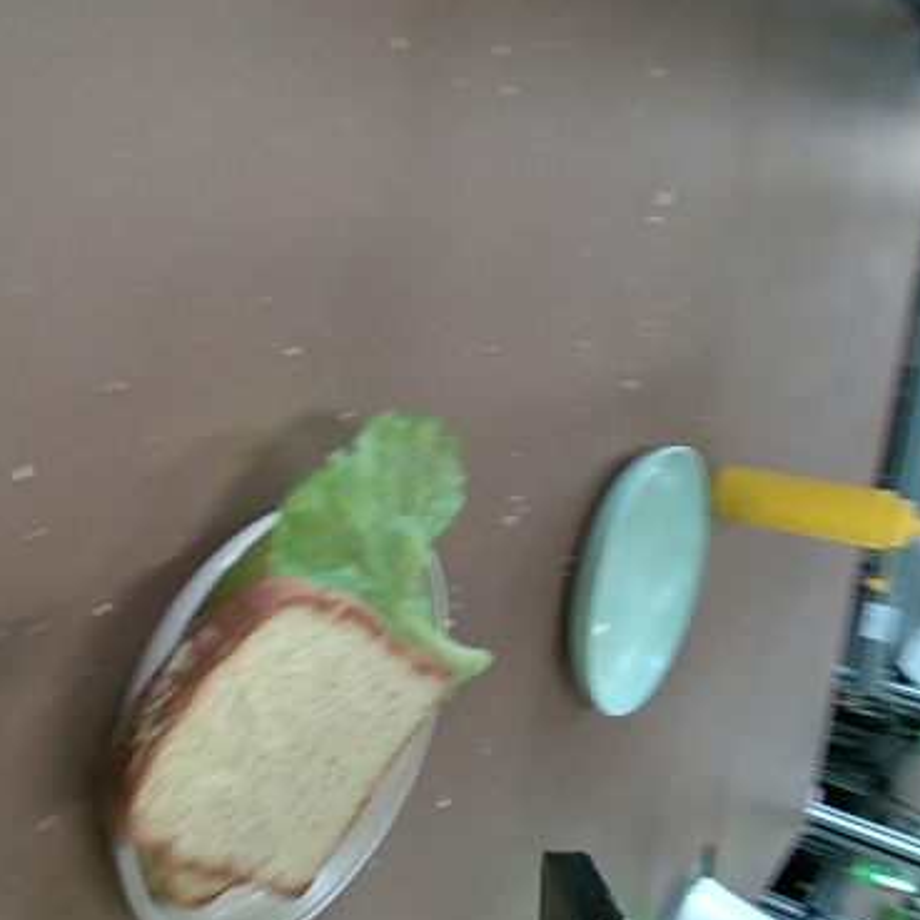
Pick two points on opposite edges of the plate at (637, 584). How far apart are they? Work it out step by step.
True size: about 19.7 cm
Opposite edges: (599, 708), (680, 446)
Apparent size = sqrt((680 - 599)^2 + (708 - 446)^2) = 274 px
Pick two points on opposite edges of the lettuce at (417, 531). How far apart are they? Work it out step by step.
True size: about 7.1 cm
Opposite edges: (371, 608), (461, 461)
Apparent size = sqrt((461 - 371)^2 + (608 - 461)^2) = 172 px
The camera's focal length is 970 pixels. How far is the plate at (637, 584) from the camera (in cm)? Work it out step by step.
Distance = focal length * true size / apparent size = 970 * 19.7 / 274 = 69.7 cm
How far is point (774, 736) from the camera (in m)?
1.275
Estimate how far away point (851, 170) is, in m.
0.990
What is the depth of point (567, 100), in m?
0.514
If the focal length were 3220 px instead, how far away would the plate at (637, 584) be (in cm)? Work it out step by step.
Distance = focal length * true size / apparent size = 3220 * 19.7 / 274 = 231.5 cm
